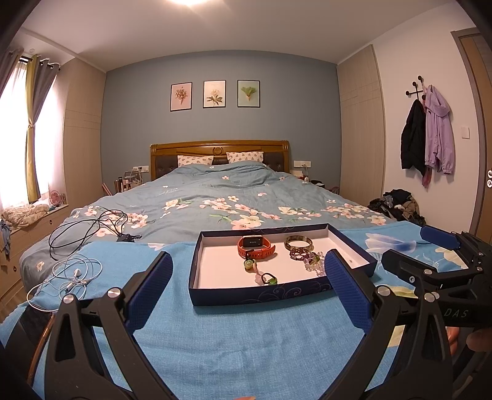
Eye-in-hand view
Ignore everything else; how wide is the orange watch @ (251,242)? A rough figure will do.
The orange watch @ (251,242): about 8 centimetres.

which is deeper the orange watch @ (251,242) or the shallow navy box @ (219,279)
I'd go with the orange watch.

